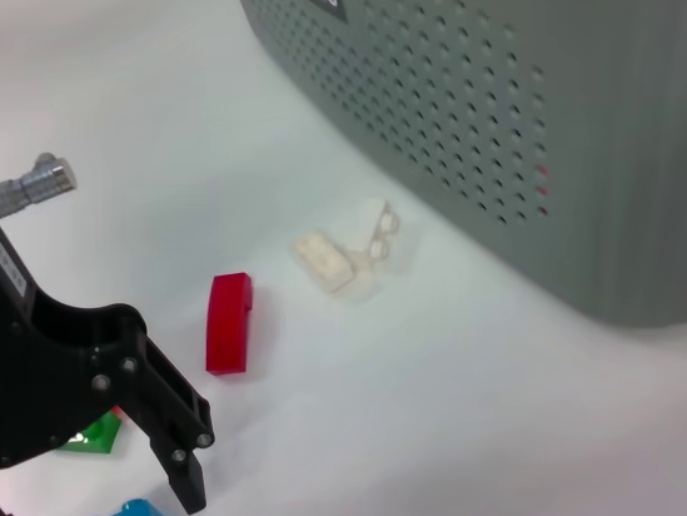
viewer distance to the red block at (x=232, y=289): 33.4 cm
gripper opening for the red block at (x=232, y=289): 1.7 cm
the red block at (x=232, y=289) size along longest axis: 4.5 cm
